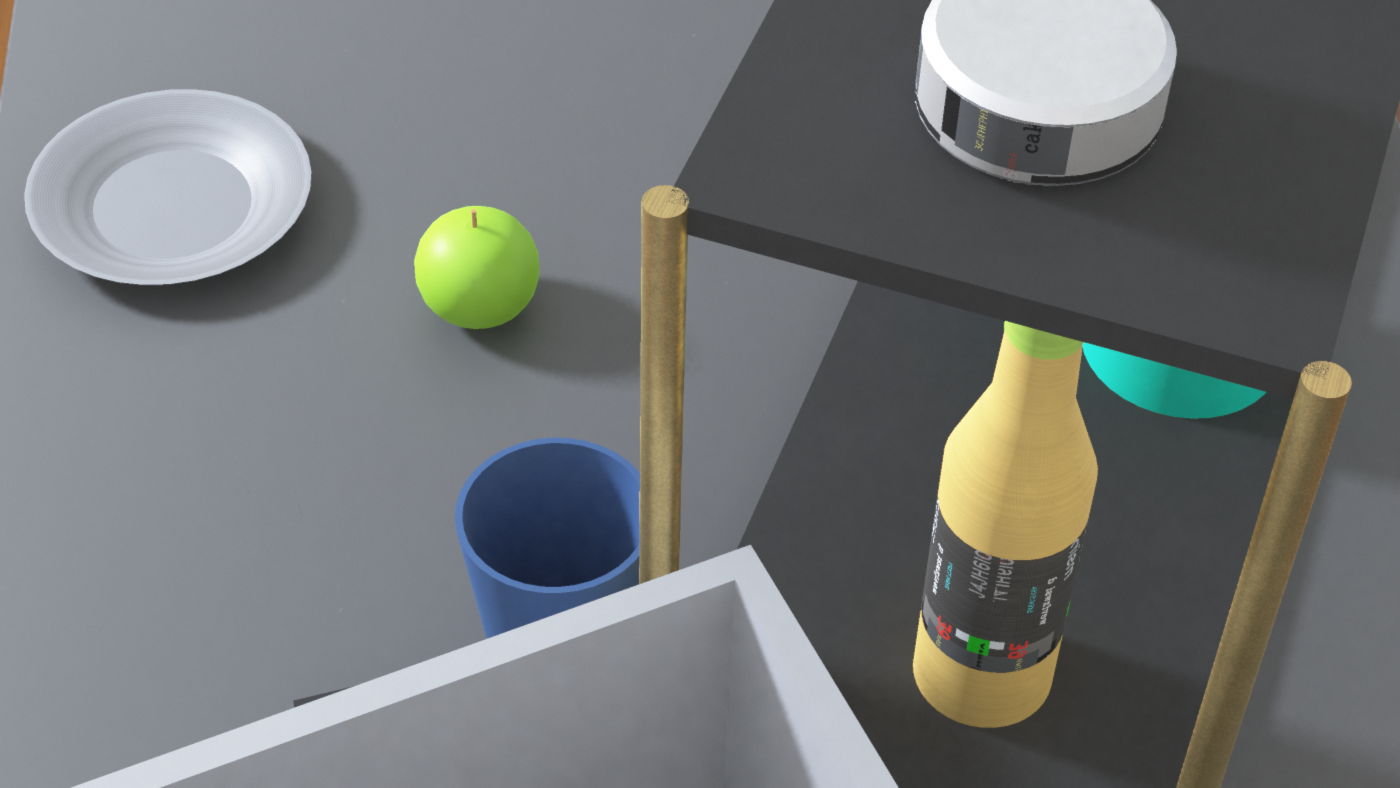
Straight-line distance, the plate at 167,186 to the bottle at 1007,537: 20.8 in.
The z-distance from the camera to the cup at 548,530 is 42.0 in.
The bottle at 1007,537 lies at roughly 37.6 in from the camera.
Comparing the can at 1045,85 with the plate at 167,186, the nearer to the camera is the can.
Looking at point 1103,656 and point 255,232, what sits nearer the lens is point 1103,656.
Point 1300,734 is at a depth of 42.0 in.
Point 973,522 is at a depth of 37.8 in.
